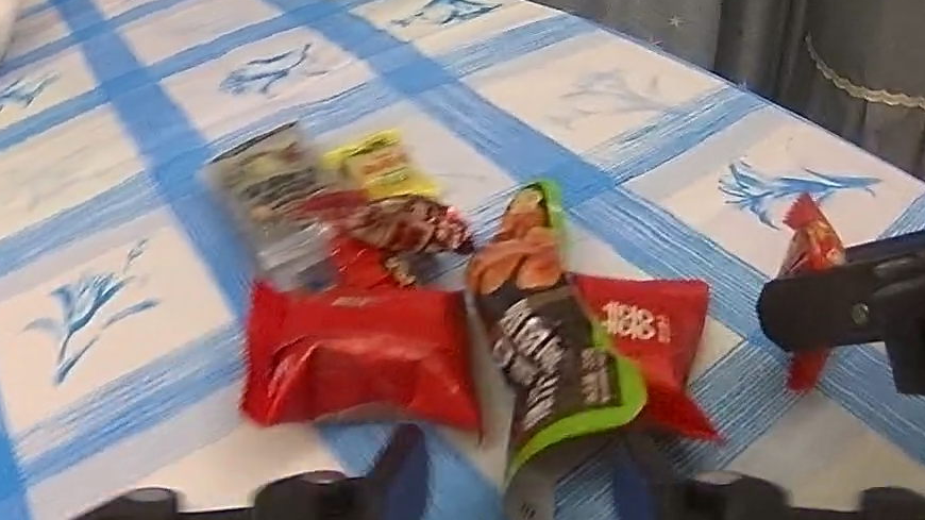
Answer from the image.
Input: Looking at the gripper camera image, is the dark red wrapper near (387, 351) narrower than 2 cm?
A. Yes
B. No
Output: B
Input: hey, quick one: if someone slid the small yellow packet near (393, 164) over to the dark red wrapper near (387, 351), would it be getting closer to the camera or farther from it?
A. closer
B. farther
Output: A
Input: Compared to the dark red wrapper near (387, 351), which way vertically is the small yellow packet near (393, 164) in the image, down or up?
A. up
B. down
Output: A
